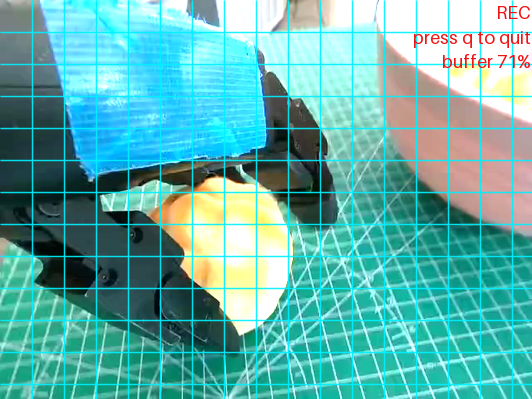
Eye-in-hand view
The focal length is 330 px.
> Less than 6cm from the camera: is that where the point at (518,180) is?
nope
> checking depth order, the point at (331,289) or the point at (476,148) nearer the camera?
the point at (476,148)
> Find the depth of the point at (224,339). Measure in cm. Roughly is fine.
10cm
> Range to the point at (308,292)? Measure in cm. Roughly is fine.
17cm
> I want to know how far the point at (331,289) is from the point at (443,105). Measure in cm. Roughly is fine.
10cm
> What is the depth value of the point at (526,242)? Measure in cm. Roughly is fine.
18cm
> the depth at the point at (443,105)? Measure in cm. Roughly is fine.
12cm
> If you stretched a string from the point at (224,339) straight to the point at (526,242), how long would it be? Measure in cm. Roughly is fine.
18cm
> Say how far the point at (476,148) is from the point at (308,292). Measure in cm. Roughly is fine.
10cm
